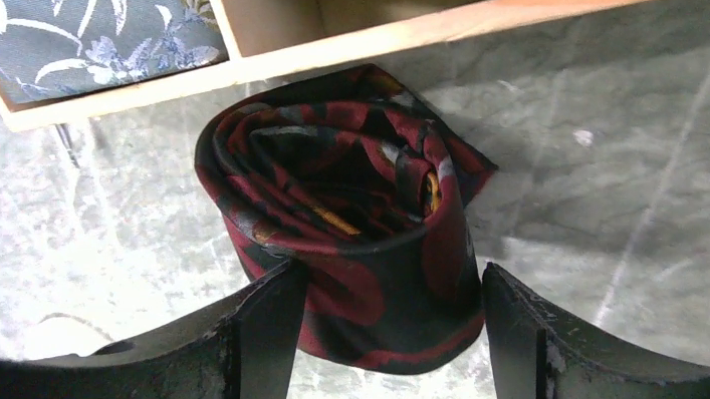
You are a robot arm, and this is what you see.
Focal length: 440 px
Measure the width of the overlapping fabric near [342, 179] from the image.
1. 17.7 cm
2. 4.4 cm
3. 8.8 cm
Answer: 3.
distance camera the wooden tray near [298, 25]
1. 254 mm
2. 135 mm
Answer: 2.
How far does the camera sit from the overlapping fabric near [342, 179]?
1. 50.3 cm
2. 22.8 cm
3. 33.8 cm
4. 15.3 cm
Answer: 4.
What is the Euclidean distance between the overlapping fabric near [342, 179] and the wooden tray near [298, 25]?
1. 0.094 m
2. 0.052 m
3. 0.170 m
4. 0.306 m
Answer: 2.
